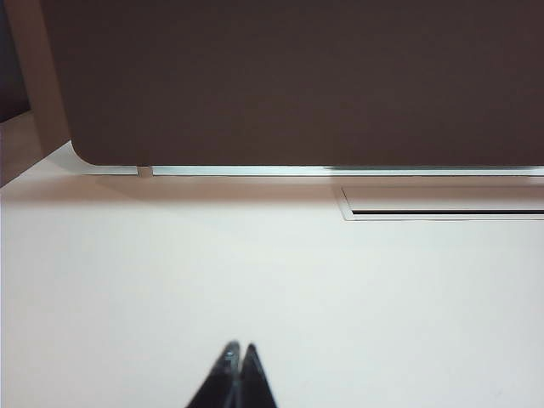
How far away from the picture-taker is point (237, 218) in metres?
0.514

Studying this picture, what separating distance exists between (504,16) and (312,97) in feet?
0.912

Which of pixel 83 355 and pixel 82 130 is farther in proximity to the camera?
pixel 82 130

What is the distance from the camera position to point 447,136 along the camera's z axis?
0.614 meters

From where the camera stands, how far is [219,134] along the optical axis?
23.63 inches

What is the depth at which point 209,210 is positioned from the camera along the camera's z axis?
534mm

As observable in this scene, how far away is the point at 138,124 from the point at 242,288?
1.118 feet

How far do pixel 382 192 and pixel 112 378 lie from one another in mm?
443

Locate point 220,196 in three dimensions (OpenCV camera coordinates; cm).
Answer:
(-8.8, -1.2, 57.5)

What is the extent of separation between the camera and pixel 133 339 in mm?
321

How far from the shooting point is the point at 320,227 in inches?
19.50

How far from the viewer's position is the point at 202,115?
0.583 m

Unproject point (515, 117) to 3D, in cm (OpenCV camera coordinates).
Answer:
(36.6, -13.5, 60.1)

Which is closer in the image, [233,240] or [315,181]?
[233,240]

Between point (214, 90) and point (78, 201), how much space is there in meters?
0.252

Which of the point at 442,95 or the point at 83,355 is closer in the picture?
the point at 83,355

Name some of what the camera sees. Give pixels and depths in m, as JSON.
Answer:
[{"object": "brown partition", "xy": [297, 81], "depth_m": 0.560}]

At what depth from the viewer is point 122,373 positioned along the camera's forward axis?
0.952ft
